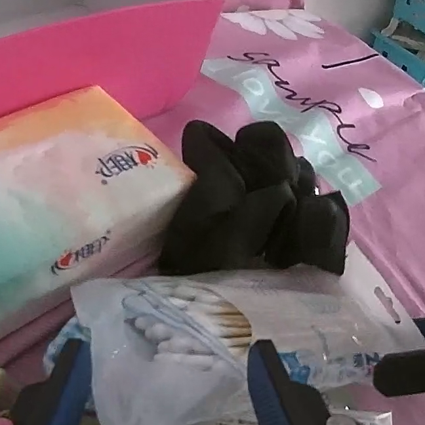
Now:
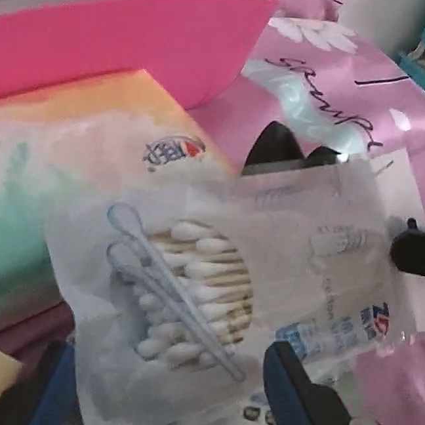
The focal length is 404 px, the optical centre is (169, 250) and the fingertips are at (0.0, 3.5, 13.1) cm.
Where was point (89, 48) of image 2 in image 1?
[41, 73]
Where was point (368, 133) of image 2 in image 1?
[336, 116]
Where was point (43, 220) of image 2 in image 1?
[8, 242]
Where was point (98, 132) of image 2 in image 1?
[54, 153]
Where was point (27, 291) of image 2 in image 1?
[1, 310]
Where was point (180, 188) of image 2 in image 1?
[134, 197]
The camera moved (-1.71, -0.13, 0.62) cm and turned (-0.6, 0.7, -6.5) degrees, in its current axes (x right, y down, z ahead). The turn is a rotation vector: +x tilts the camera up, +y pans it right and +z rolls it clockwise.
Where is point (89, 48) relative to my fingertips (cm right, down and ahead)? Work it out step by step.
Same point in image 1: (41, 73)
Lens distortion: too large to triangulate
Estimated depth ≈ 16.7 cm
Right of the camera ≈ -3.7 cm
Down from the camera ≈ -9.3 cm
From the fingertips = (right, down, depth) - fingertips = (-3.7, -9.3, 16.7) - (0.0, 3.5, 13.1) = (-3.7, -12.8, 3.6) cm
Between the fingers? no
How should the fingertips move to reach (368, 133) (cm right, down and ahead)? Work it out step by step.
Same point in image 1: (336, 116)
Lens distortion: too large to triangulate
Estimated depth ≈ 29.3 cm
Right of the camera ≈ 16.4 cm
Down from the camera ≈ -9.6 cm
From the fingertips = (right, down, depth) - fingertips = (16.4, -9.6, 29.3) - (0.0, 3.5, 13.1) = (16.4, -13.1, 16.2) cm
Between the fingers? no
